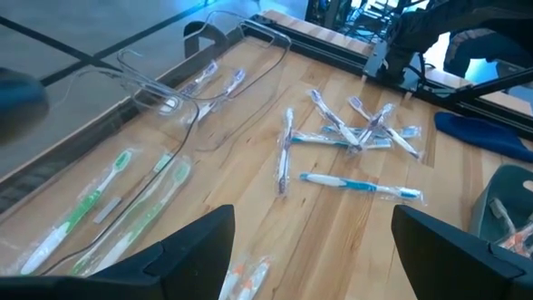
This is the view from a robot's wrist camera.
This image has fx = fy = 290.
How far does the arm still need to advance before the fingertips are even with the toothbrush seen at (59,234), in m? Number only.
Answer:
0.180
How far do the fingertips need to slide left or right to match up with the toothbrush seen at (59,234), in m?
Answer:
0.269 left
